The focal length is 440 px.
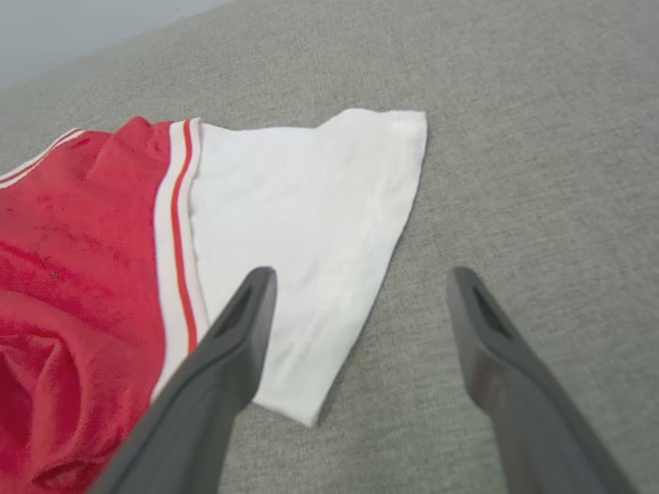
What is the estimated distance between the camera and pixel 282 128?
0.229 m

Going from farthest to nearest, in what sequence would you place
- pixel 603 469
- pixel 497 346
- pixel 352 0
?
pixel 352 0
pixel 497 346
pixel 603 469

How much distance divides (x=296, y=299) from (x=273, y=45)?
18.8 cm

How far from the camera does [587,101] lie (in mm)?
186

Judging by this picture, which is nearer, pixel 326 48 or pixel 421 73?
pixel 421 73

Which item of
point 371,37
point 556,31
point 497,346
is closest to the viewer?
point 497,346

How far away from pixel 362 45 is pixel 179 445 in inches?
9.54

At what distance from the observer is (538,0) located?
23.6 cm

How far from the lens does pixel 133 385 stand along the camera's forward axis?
0.537 feet

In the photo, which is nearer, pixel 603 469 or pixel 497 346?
pixel 603 469

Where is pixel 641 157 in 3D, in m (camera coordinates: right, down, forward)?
(0.125, -0.036, 0.164)

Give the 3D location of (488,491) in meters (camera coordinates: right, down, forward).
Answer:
(0.048, 0.075, 0.125)

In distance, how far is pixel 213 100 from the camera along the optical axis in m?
0.262

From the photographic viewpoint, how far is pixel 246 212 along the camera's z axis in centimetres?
20.2

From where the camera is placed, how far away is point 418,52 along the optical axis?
0.771 ft

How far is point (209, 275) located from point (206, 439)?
0.123 meters

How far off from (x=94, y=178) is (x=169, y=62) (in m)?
0.122

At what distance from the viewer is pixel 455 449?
0.133 metres

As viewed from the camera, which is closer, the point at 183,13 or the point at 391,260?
the point at 391,260

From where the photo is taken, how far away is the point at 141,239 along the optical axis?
0.682 ft

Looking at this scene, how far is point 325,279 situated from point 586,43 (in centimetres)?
17.6

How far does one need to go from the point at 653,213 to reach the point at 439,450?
116 mm

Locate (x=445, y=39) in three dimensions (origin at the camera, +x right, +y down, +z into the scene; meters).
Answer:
(0.064, -0.115, 0.236)
